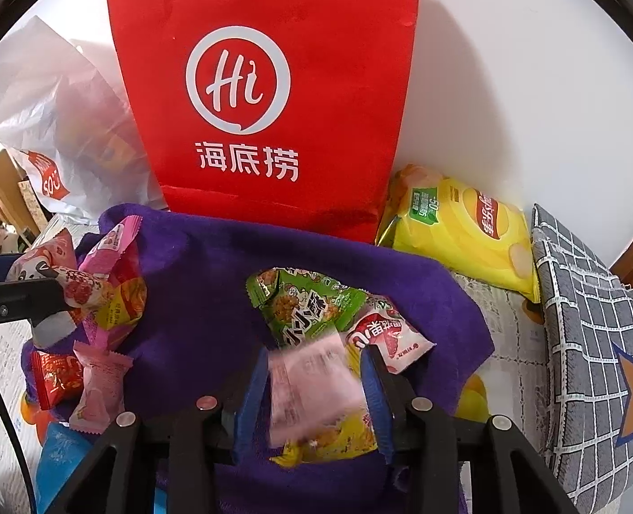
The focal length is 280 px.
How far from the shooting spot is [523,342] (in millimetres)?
194

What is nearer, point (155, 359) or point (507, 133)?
point (155, 359)

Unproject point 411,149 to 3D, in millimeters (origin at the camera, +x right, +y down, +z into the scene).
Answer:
(104, -120, 277)

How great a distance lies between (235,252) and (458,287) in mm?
191

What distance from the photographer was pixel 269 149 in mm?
189

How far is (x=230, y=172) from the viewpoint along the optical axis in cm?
21.7

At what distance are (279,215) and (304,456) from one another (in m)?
0.183

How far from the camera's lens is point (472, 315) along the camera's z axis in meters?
0.185

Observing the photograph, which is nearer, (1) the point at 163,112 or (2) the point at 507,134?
(1) the point at 163,112

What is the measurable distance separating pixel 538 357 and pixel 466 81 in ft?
0.896

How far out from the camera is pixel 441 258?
22.8 cm

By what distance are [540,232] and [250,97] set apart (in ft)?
0.944

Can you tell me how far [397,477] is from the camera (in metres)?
0.112

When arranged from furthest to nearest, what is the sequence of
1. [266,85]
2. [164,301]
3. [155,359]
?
[164,301] → [155,359] → [266,85]

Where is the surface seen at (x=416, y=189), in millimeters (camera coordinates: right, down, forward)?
(95, -66, 247)

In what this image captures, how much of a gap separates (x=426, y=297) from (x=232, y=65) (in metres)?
0.216

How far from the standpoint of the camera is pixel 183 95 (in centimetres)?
16.8

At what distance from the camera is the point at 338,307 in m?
0.181

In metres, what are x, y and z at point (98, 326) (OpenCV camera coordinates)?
(-0.165, 0.048, 0.155)

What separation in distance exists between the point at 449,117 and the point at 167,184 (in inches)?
11.67

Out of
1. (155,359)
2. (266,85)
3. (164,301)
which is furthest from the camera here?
(164,301)

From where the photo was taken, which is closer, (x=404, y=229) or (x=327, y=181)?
(x=327, y=181)

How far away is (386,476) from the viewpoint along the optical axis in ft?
0.423
